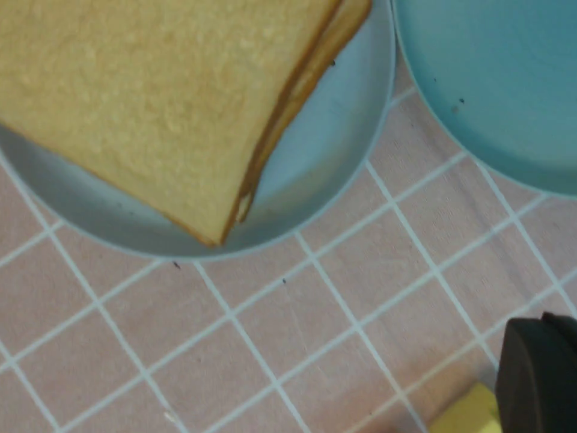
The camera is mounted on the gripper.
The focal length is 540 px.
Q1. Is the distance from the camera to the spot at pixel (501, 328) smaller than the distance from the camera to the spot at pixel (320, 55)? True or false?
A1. False.

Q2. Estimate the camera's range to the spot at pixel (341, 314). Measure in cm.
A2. About 28.2 centimeters.

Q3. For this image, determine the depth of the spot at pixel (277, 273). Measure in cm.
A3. About 28.4 centimeters.

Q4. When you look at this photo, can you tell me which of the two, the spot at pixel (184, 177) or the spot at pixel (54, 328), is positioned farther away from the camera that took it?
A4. The spot at pixel (54, 328).

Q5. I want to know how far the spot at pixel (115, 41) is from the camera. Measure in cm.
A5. About 21.9 centimeters.

